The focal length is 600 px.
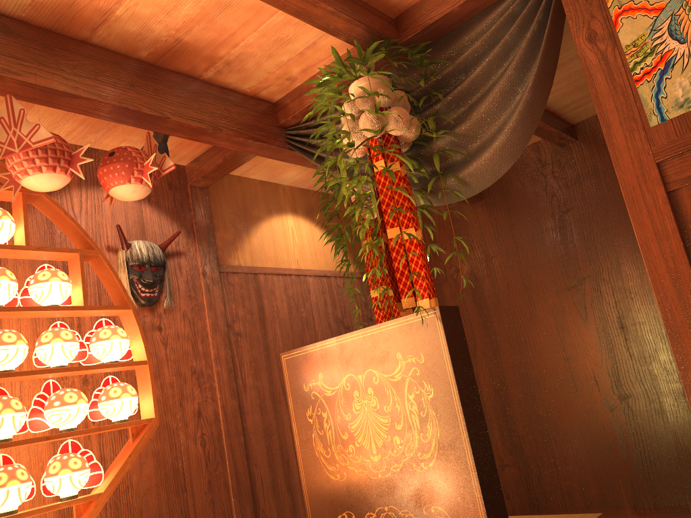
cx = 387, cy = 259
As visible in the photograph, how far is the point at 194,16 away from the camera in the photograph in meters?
2.31

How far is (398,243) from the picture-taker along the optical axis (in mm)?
2304

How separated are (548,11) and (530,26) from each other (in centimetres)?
9

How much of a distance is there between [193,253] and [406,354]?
1.73 meters

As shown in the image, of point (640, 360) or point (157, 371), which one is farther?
point (640, 360)

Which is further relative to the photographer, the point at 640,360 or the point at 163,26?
the point at 640,360

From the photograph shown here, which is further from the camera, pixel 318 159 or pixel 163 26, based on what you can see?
pixel 318 159

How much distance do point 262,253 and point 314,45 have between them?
153 centimetres

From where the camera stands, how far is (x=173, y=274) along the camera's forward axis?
3243 millimetres

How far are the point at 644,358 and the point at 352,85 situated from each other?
2588mm

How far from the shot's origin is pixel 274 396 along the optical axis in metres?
3.52

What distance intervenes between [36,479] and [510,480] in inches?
121

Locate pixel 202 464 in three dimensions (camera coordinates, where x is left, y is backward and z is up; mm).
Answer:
(943, -3037, -1046)

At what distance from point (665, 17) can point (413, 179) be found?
109cm

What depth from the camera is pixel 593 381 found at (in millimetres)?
3972

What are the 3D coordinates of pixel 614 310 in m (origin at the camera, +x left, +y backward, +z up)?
(-1.49, -3.91, -0.34)

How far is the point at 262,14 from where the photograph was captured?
7.79 feet

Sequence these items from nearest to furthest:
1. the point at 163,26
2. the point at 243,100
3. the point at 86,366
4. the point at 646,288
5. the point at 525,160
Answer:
the point at 86,366
the point at 163,26
the point at 243,100
the point at 646,288
the point at 525,160

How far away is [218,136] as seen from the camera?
274cm

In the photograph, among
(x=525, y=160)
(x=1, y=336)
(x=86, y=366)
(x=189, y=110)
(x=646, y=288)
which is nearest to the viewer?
(x=1, y=336)

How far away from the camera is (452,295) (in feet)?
15.4

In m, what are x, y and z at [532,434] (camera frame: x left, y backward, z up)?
(-1.03, -4.22, -1.24)

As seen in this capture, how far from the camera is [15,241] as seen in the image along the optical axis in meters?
2.16
